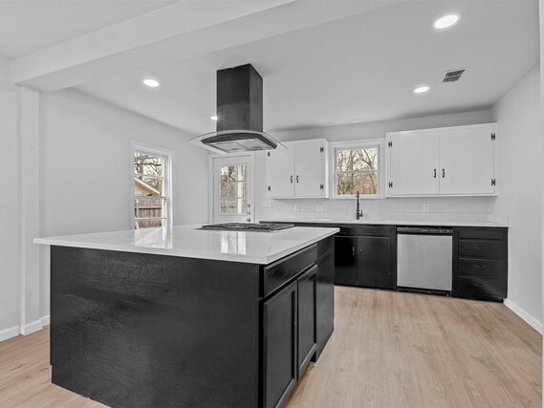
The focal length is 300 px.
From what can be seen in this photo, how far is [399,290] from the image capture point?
3961 mm

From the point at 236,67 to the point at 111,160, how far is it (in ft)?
6.78

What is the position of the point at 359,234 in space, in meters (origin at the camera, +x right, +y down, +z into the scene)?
(1.22, 0.43, 4.16)

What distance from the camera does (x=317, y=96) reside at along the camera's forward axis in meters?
3.58

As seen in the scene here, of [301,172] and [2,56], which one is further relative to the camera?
[301,172]

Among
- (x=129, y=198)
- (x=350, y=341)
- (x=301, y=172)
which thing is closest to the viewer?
(x=350, y=341)

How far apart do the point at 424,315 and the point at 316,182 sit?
2373 millimetres

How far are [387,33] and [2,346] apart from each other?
3.99 metres

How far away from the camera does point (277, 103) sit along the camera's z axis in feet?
12.4

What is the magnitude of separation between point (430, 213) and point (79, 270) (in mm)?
4384

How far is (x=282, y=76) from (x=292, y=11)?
129 centimetres

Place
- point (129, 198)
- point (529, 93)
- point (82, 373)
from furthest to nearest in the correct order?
1. point (129, 198)
2. point (529, 93)
3. point (82, 373)

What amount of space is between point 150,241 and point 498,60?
10.9 feet

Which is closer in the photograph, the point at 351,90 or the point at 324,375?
the point at 324,375

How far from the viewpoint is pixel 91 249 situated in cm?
175

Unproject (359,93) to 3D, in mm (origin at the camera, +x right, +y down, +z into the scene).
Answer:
(1018, -1300, 3480)

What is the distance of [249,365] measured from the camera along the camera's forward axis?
1325 millimetres

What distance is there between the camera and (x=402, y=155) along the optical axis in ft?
14.0

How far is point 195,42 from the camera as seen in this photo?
6.59ft

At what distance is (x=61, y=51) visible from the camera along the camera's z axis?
2.38 meters

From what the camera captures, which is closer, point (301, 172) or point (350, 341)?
point (350, 341)

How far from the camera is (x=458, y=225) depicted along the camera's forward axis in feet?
12.1

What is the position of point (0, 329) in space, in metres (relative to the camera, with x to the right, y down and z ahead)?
(-2.35, 1.09, 2.52)
